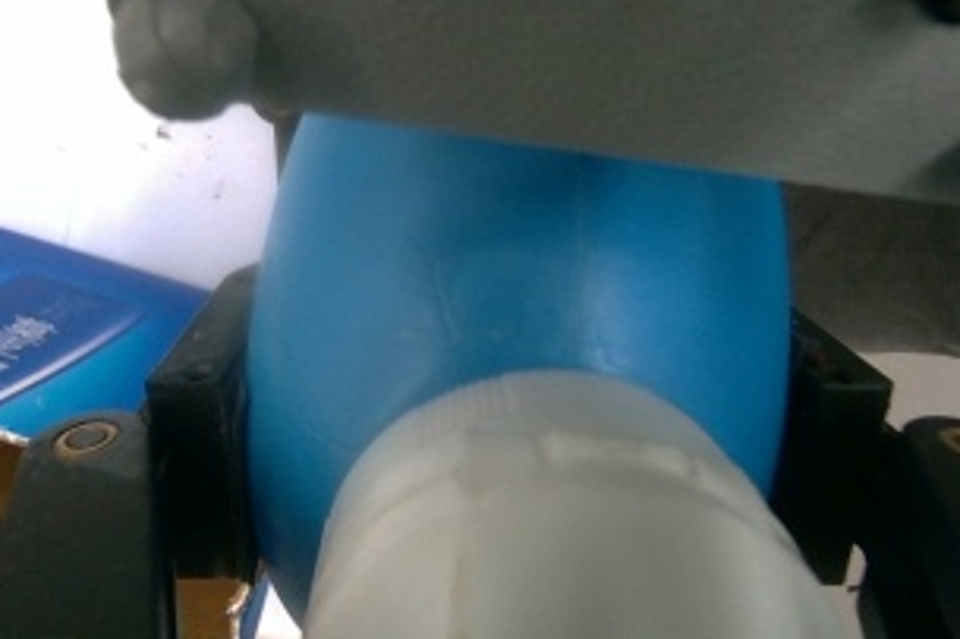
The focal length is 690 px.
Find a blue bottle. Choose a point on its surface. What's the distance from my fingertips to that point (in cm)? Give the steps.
Where the fingertips would meet: at (474, 307), depth ≈ 11.4 cm
Blue bottle: at (473, 259), depth ≈ 6.9 cm
Forward = object depth - fingertip depth = 6.9 - 11.4 = -4.5 cm
Right of the fingertips ≈ -0.4 cm
Down from the fingertips ≈ -0.8 cm
Total distance = sqrt(forward^2 + right^2 + down^2) = sqrt((-4.5)^2 + (-0.4)^2 + (-0.8)^2) = 4.6 cm
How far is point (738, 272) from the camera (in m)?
0.074
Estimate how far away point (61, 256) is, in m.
0.364
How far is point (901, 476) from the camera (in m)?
0.070
